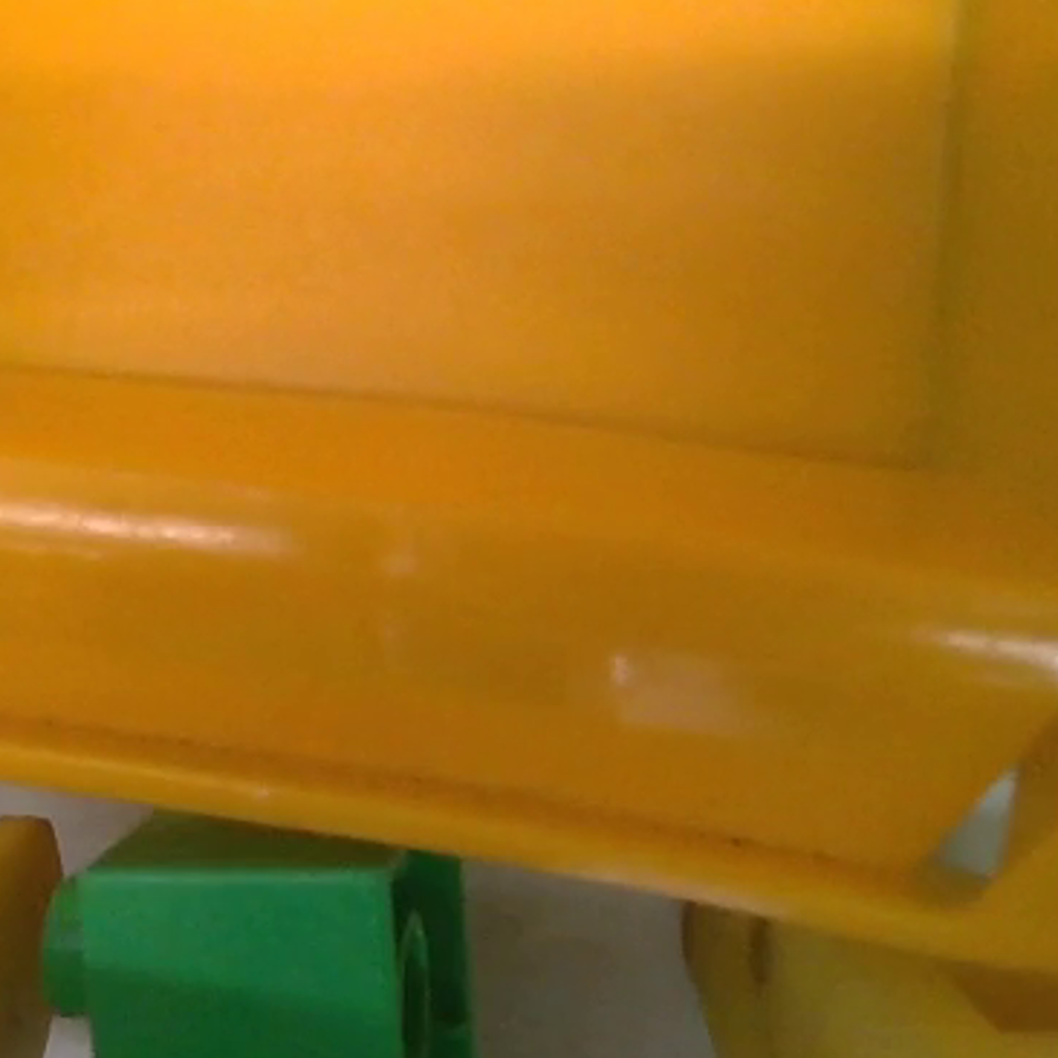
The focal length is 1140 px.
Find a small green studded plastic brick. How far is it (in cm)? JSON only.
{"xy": [241, 984], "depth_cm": 6.9}
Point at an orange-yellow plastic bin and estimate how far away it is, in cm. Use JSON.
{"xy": [328, 608], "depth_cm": 5.2}
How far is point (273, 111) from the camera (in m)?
0.09
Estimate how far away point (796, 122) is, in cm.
8.7
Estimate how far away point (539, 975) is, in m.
0.09
